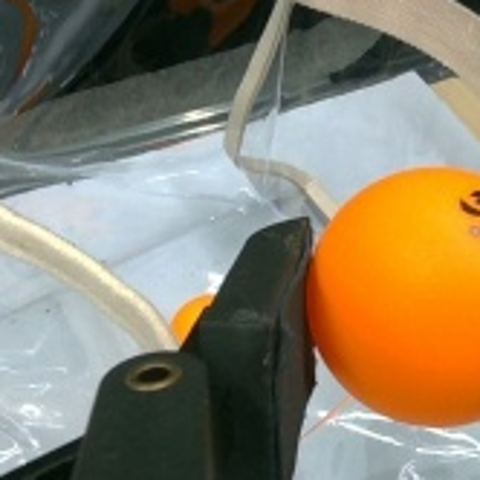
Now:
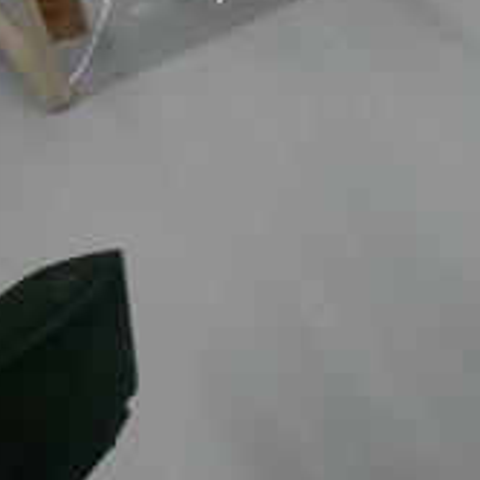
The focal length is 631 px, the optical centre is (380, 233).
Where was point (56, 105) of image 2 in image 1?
out of view
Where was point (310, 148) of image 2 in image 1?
out of view
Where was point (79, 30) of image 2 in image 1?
out of view
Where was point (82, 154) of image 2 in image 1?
out of view
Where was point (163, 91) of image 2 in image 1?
out of view
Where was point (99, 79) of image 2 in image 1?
out of view
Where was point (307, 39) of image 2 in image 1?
out of view
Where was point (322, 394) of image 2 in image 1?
out of view
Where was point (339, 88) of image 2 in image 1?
out of view
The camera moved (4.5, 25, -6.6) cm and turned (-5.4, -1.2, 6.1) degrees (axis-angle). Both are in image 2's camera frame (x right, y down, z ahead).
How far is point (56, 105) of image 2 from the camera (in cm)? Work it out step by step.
In image 1: out of view, so can't triangulate
Depth: about 27.8 cm
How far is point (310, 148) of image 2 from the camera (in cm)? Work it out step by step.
In image 1: out of view, so can't triangulate
Depth: about 27.2 cm
